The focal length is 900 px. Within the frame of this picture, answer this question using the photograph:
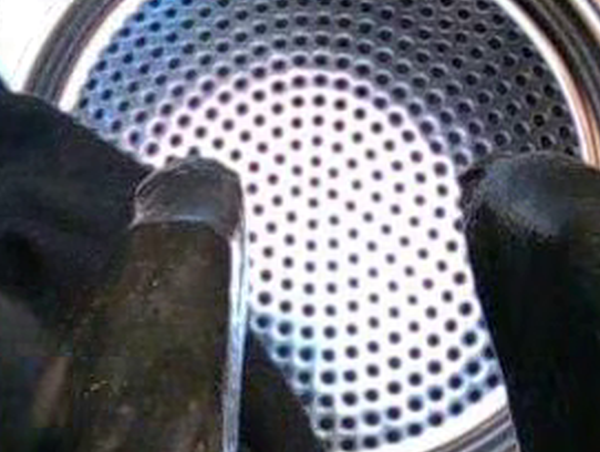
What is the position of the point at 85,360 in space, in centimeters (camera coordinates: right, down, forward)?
(-1.5, 0.9, 6.4)

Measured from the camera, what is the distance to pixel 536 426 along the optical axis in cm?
8.1

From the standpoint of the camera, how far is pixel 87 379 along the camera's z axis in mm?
63

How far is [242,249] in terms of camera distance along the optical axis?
8.1cm

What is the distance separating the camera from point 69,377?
0.207ft

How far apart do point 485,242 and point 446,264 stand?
456 millimetres

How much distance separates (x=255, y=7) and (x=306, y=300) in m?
0.179

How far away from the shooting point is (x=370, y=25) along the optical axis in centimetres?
54.3

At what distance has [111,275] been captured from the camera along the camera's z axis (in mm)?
72

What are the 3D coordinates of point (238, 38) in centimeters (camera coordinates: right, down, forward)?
(-3.8, -11.5, 54.3)

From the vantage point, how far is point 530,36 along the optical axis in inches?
21.00

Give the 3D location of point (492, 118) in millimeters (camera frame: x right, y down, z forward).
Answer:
(113, -64, 538)

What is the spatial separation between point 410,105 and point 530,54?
76 millimetres

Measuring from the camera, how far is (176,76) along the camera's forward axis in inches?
21.28

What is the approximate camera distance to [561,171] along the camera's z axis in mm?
87
